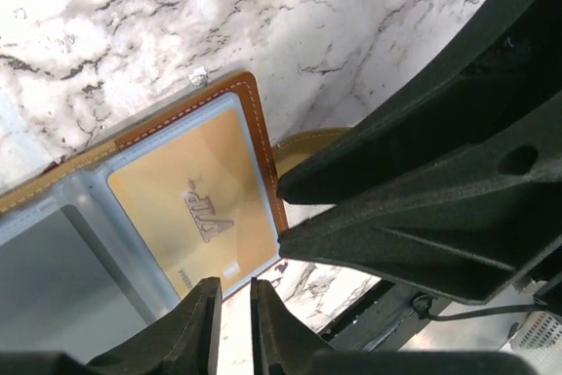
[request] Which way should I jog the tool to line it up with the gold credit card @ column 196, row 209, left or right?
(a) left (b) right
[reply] a
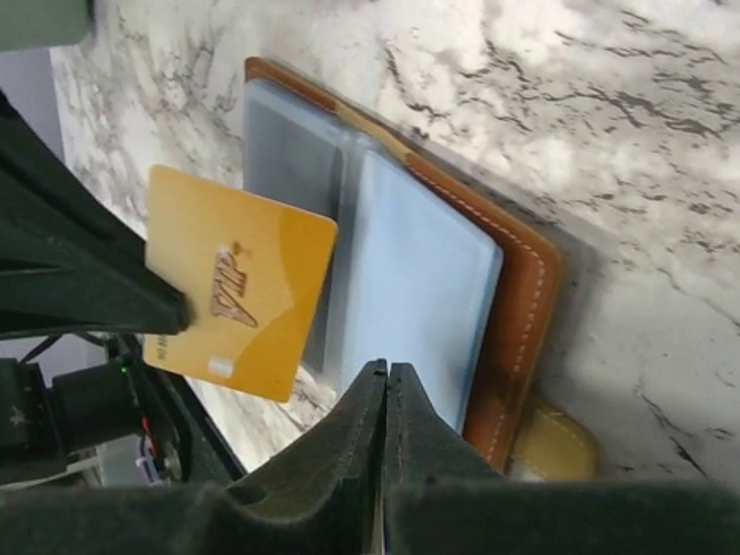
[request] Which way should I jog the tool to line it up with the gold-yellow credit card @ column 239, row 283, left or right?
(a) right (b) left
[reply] b
